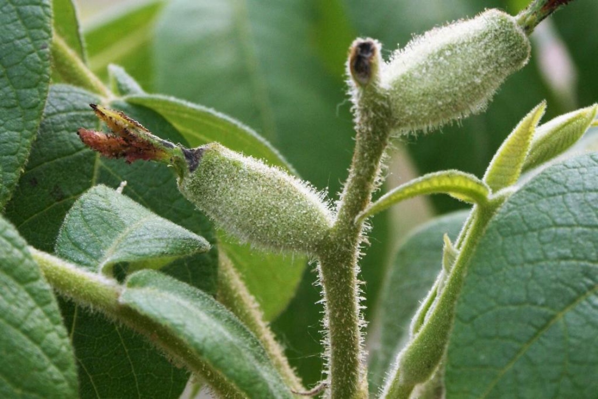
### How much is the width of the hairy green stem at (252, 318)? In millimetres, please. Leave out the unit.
3

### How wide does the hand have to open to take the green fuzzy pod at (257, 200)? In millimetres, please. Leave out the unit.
10

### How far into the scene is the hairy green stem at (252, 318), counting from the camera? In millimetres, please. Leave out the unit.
185

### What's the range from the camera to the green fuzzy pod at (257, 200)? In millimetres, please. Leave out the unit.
156

